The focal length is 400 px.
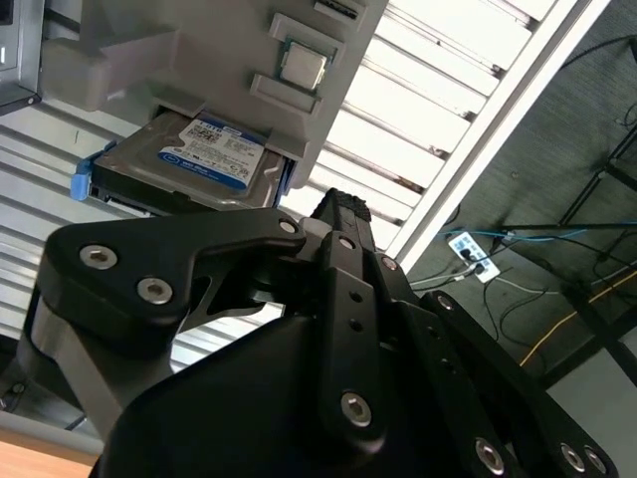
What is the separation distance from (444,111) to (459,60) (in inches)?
1.65

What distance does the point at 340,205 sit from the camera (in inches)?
6.14

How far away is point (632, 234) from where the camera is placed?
1.307 meters

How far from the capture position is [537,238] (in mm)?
1240

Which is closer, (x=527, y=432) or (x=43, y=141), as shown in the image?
(x=527, y=432)

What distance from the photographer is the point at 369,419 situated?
0.063 meters

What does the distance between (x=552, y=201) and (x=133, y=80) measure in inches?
53.73

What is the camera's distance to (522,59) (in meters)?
0.319

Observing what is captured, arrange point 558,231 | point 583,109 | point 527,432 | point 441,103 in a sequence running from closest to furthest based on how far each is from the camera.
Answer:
point 527,432
point 441,103
point 583,109
point 558,231

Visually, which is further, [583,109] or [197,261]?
[583,109]

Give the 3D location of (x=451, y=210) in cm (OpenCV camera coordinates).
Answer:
(13.4, -2.7, 39.3)

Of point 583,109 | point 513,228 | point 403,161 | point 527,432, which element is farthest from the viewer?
point 513,228

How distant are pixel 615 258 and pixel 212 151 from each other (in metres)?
1.552

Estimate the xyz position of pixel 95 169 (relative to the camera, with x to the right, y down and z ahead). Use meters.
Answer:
(-0.123, -0.037, 0.217)

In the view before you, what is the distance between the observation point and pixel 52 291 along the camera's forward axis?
0.068 metres

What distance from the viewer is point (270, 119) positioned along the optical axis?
34.5 centimetres

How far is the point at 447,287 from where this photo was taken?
4.915 feet

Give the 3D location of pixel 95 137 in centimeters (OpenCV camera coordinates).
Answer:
(-20.9, -9.4, 37.0)

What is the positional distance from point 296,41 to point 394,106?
0.329 feet

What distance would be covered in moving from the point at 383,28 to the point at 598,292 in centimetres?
153.0

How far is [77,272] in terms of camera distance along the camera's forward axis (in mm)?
67

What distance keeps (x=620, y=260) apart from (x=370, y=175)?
4.632 ft

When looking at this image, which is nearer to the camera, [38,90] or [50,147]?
[38,90]
